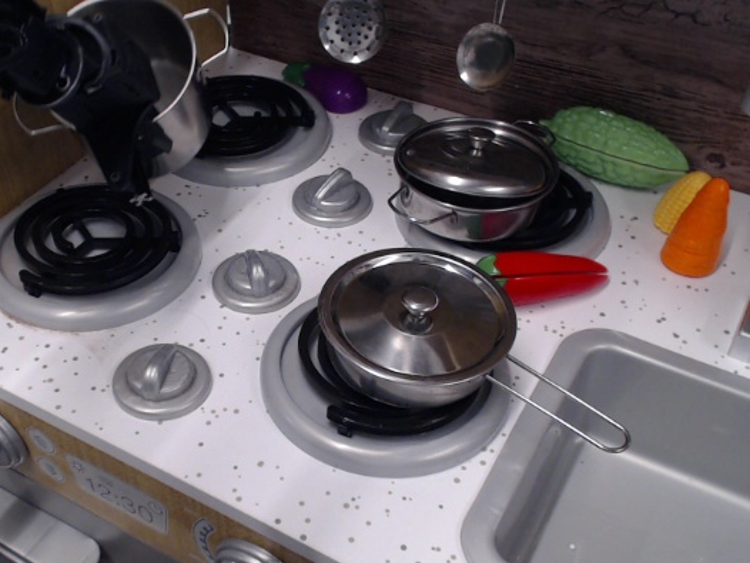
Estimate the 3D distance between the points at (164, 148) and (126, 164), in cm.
5.5
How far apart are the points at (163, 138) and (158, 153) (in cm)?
1.5
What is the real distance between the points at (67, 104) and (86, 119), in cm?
1.8
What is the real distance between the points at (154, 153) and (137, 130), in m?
0.044
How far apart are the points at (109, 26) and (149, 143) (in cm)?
7.5
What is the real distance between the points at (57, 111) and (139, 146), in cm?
5.7
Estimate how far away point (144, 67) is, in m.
0.443
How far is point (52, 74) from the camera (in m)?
0.406
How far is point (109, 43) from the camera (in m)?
0.407
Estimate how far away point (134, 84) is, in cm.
42.9
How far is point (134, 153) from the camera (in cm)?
47.0
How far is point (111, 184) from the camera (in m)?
0.448
